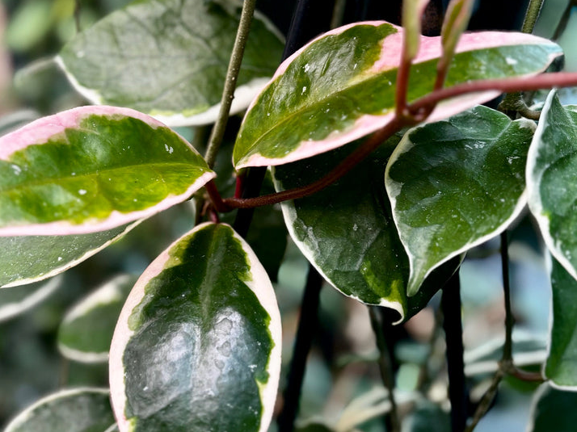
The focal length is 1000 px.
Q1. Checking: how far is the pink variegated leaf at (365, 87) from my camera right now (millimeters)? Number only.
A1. 213

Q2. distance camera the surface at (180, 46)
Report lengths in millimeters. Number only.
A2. 296

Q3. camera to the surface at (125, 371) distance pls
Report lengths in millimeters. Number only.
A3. 227

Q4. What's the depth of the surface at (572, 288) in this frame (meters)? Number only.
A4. 0.211

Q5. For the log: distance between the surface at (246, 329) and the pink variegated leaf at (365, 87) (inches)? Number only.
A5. 2.4

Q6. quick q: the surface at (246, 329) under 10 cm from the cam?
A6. No

